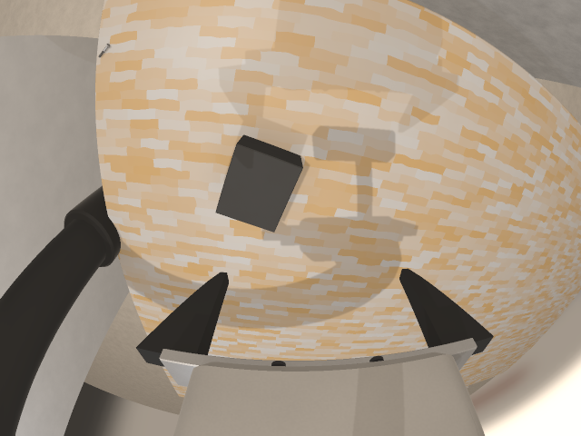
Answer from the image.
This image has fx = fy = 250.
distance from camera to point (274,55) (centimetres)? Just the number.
18.1

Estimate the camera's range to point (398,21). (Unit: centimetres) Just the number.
16.1

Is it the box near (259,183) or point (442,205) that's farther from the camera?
point (442,205)

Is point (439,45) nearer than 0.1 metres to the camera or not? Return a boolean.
False

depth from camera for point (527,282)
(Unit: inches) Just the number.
13.7

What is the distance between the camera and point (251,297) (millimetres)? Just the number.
320

